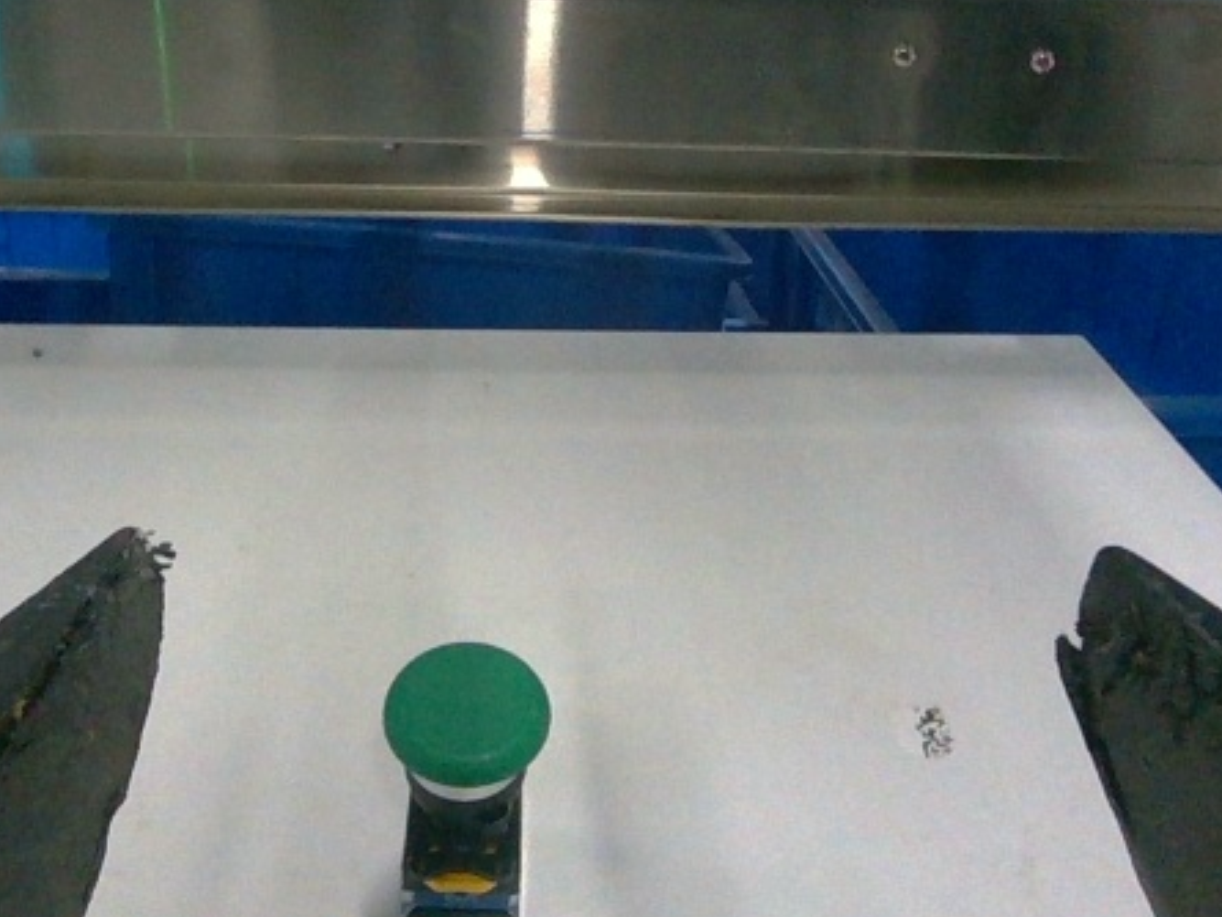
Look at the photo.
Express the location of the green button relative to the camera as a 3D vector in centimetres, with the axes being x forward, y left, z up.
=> [23.1, 1.0, -8.2]
